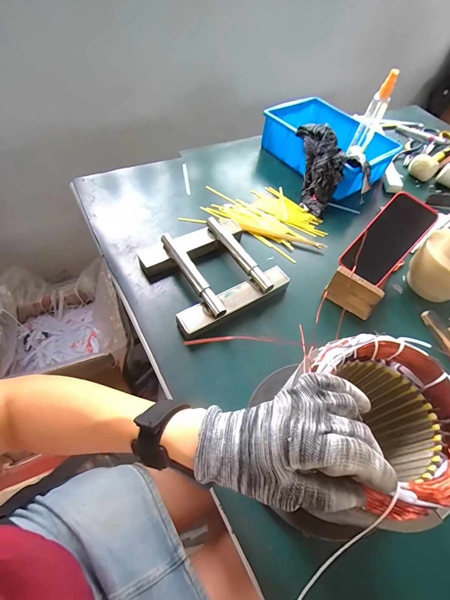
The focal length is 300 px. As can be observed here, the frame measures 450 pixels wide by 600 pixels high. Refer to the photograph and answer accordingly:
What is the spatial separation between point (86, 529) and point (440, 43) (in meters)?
2.105

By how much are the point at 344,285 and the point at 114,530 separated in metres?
0.509

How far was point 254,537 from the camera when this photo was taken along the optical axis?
32.7 cm

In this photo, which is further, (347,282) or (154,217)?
(154,217)

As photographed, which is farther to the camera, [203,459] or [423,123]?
[423,123]

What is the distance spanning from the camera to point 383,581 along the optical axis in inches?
12.87

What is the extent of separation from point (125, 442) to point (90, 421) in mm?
36

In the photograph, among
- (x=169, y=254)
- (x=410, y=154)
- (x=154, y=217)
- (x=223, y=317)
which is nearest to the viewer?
(x=223, y=317)

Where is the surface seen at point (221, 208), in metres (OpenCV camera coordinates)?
(-0.007, -0.190, 0.619)

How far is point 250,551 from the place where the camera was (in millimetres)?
321

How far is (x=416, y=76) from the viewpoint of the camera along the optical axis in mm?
1421

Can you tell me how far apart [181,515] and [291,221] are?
588mm

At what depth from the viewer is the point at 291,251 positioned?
0.584 metres

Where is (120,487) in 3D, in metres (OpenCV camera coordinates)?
(-0.171, 0.307, 0.489)

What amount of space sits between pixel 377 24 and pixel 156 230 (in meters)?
1.366

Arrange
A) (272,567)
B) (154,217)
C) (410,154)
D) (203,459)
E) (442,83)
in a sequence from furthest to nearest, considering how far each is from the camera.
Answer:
(442,83), (410,154), (154,217), (272,567), (203,459)

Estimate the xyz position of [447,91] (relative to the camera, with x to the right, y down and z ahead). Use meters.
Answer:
(1.049, -0.985, 1.408)

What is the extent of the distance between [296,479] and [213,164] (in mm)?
800

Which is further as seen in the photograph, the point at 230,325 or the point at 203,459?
the point at 230,325

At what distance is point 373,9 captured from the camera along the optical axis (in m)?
1.152

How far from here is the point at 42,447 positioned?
0.280 metres

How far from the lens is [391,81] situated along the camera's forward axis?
0.581 metres

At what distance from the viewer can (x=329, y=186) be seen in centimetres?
64.5
